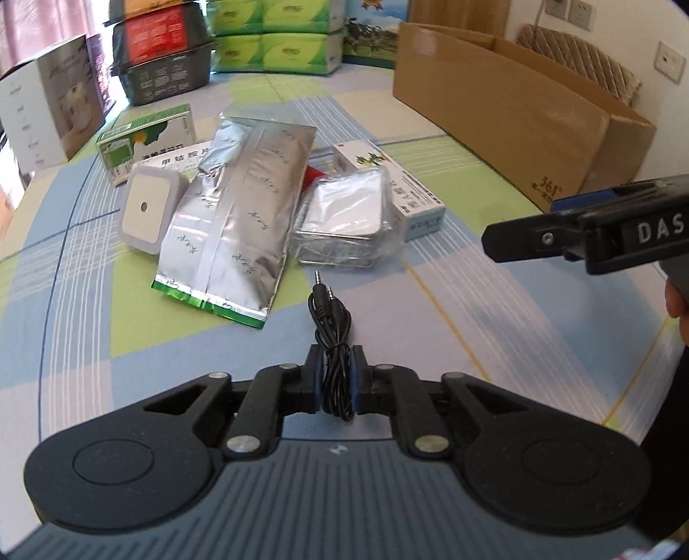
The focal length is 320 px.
Range to the surface at column 344, row 430 in mm? Answer in a sentence. Relative to the camera, the surface at column 344, row 430 sits at a depth of 154 millimetres.
What is the direct line distance between the surface at column 402, row 412 and the surface at column 315, row 299 in mm? Answer in a sentence. Measured in 3D, the distance from the surface at column 402, row 412 to the surface at column 315, row 299 is 119 millimetres.
Depth to the surface at column 402, row 412, please. [mm] Answer in a sentence. Relative to the camera, the surface at column 402, row 412 sits at a depth of 73 millimetres.
From the camera, how far is the surface at column 195, row 73 in mm? Answer in a sentence. The surface at column 195, row 73 appears at a camera distance of 455 millimetres.
Depth of the surface at column 315, row 299 from the viewer in mm? Answer in a sentence. Seen from the camera, the surface at column 315, row 299 lies at a depth of 187 millimetres.
